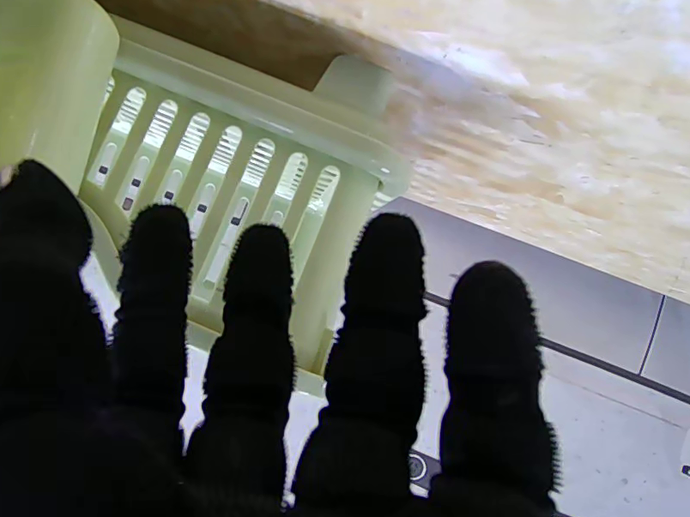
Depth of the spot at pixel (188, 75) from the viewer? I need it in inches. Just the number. 9.8
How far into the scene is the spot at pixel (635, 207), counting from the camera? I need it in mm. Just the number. 362
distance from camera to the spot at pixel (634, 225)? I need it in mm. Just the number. 391
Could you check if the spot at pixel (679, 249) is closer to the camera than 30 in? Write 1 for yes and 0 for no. 1
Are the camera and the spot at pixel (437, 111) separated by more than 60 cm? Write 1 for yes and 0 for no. 0
